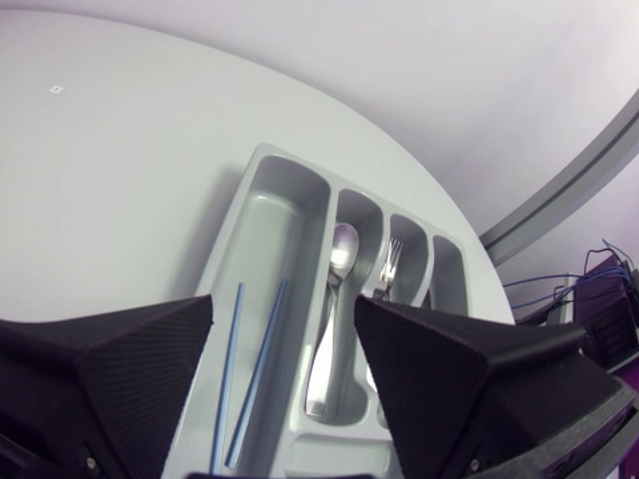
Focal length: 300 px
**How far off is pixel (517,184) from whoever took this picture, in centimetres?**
Roughly 68.2 cm.

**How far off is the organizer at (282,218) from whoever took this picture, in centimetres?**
Roughly 32.6 cm.

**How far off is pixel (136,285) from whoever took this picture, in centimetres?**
Roughly 21.6 cm.

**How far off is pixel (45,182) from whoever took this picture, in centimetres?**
Roughly 20.5 cm.

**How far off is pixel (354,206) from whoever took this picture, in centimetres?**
Roughly 32.9 cm.

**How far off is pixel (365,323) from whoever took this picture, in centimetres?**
Roughly 10.5 cm.

